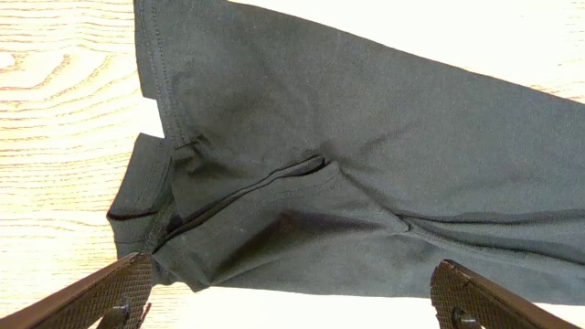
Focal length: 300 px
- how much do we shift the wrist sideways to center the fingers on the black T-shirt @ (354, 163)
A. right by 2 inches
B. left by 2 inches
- A. right by 2 inches
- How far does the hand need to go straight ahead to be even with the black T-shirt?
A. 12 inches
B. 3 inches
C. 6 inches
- C. 6 inches
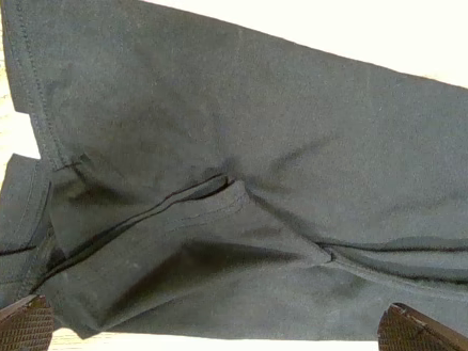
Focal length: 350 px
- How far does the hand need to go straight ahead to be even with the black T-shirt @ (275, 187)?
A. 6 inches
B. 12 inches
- A. 6 inches
